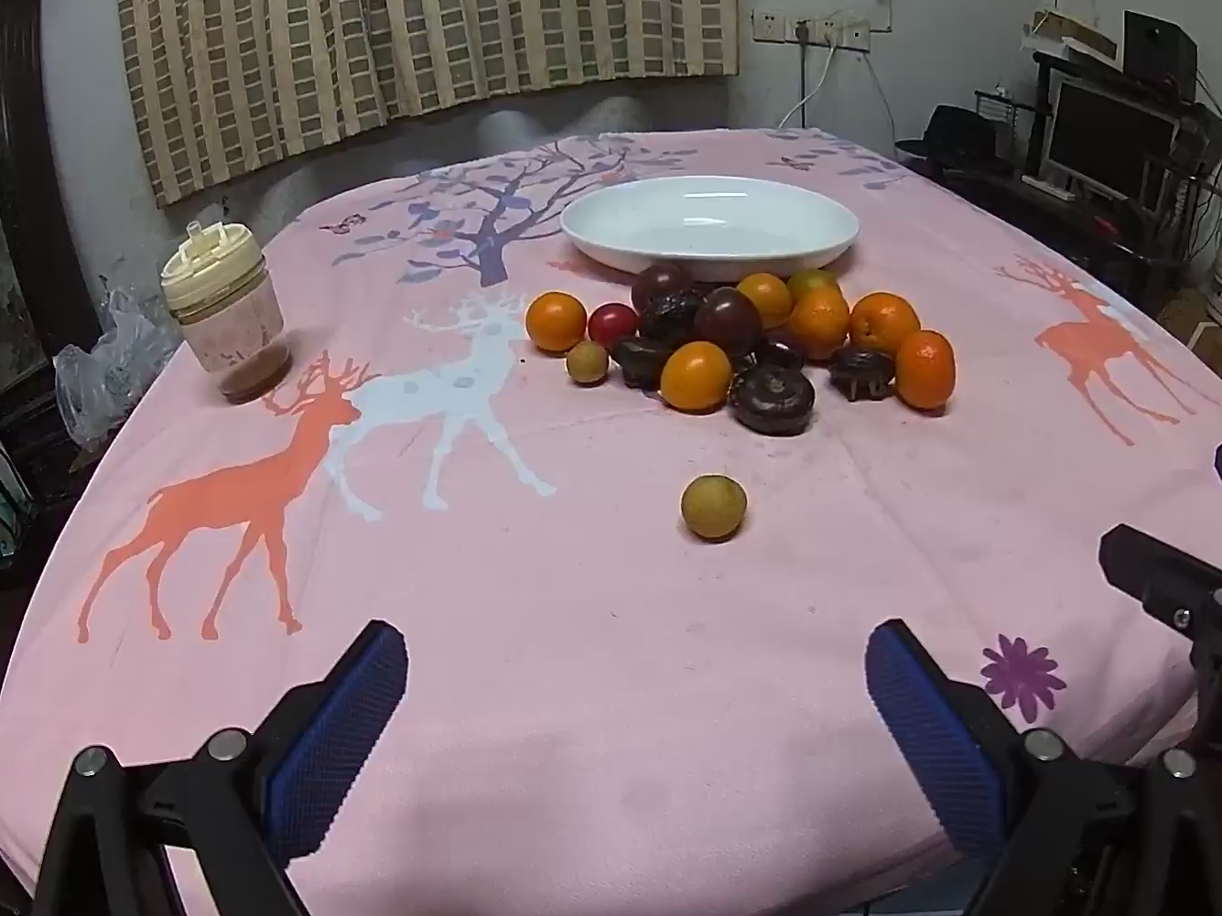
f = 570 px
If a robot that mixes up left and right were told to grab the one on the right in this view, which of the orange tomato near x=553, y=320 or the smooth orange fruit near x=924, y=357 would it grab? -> the orange tomato
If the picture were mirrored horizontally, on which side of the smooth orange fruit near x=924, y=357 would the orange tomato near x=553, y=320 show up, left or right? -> right
